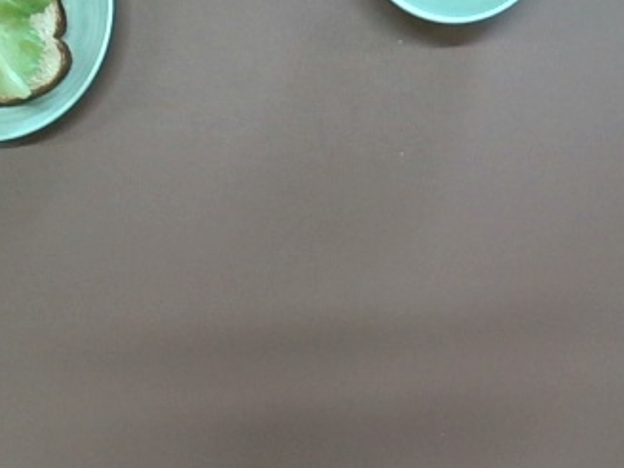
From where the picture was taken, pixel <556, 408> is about 57 centimetres away.
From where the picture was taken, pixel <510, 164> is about 55 centimetres away.
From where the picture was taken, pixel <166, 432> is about 59 centimetres away.
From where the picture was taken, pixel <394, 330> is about 57 centimetres away.
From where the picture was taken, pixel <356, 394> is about 57 centimetres away.
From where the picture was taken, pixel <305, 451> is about 58 centimetres away.
